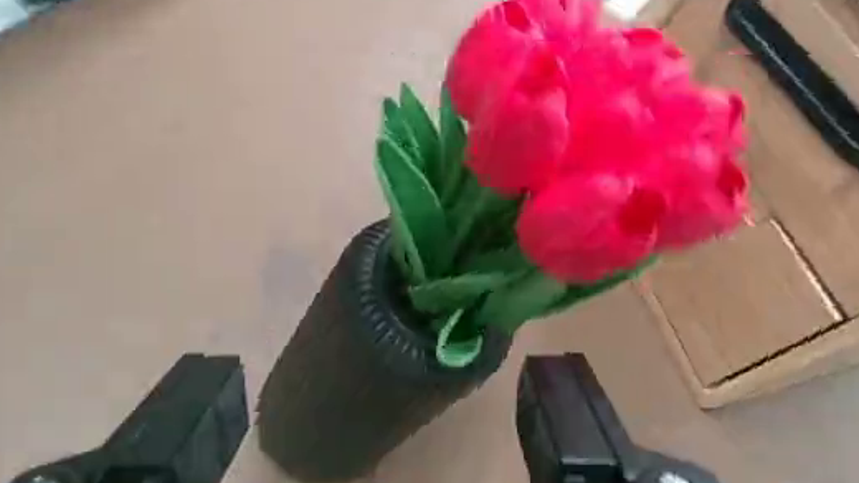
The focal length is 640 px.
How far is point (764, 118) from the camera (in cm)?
53.2
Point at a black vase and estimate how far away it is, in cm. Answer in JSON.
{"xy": [355, 379], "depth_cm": 30.0}
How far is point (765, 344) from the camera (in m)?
0.532
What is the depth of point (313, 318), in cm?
32.8
